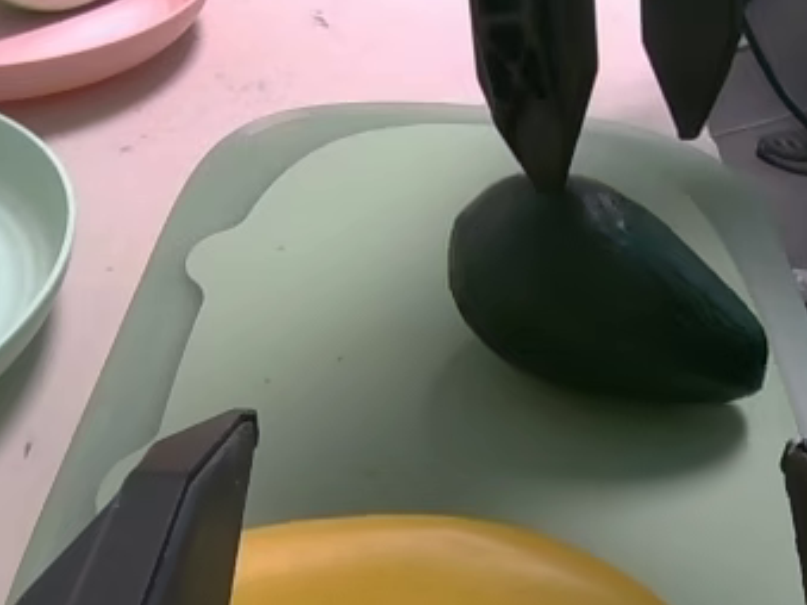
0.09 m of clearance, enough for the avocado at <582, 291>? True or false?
True.
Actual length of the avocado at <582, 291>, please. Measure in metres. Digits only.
0.100
